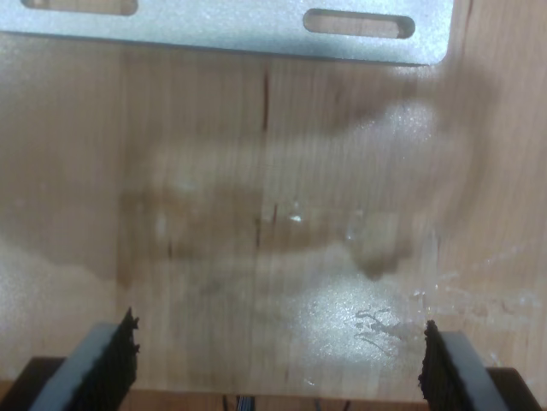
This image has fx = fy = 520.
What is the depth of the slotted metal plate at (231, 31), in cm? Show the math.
Actual span ≈ 12.3 cm
Opposite edges: (10, 32), (449, 32)
Span in pixels = 449 − 10 = 439 px
Distance = focal length × actual span ÷ span in pixels = 520 × 12.3 ÷ 439 = 14.6 cm
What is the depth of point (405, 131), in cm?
16.1
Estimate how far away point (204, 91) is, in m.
0.155
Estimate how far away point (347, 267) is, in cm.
17.1
